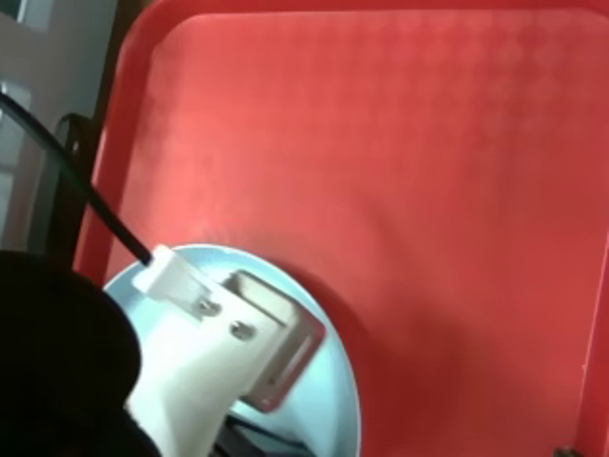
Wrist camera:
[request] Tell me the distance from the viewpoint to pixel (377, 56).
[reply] The depth is 13.6 inches.
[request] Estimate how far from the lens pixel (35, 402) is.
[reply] Depth: 5.1 inches.
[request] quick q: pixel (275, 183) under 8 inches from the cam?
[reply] No
